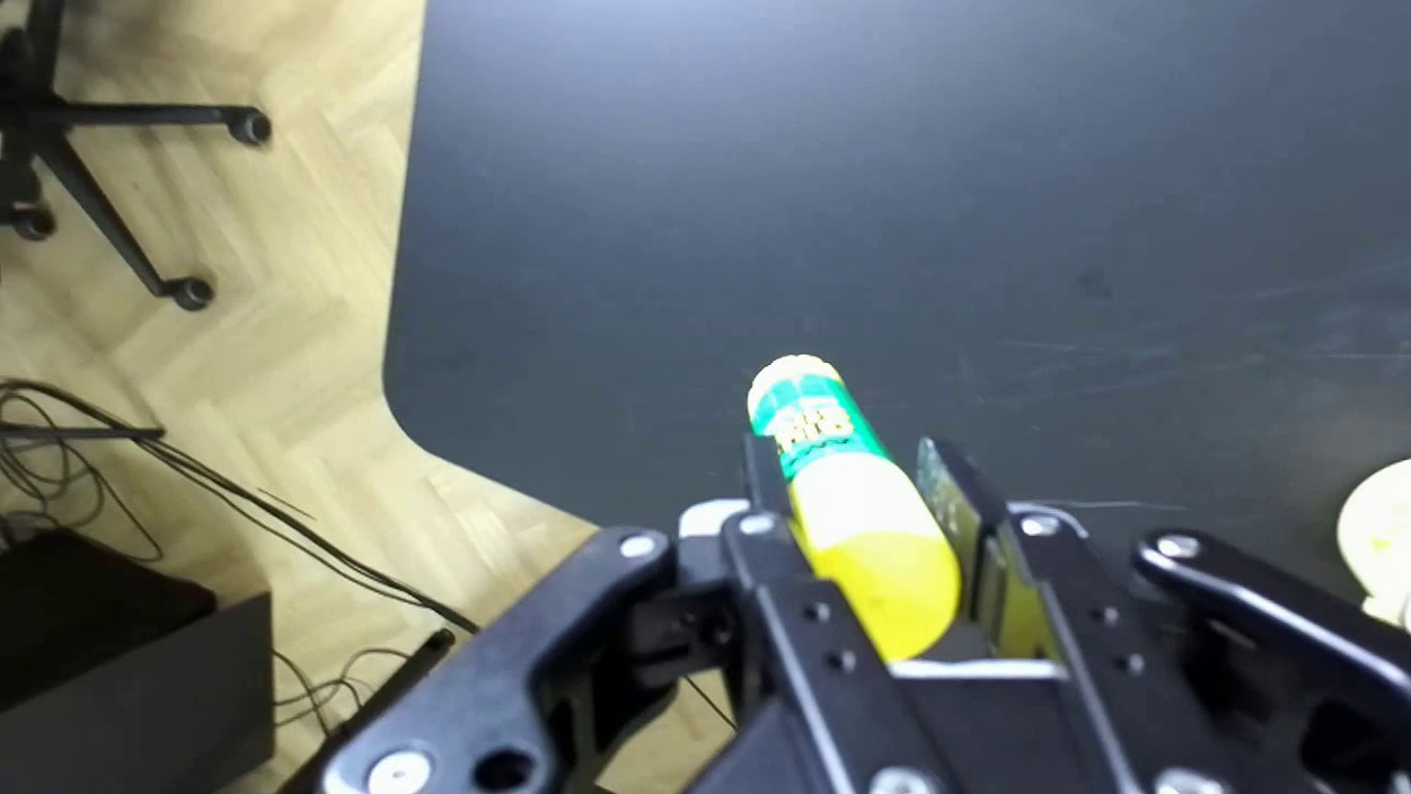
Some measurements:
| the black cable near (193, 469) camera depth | 178.6 centimeters |
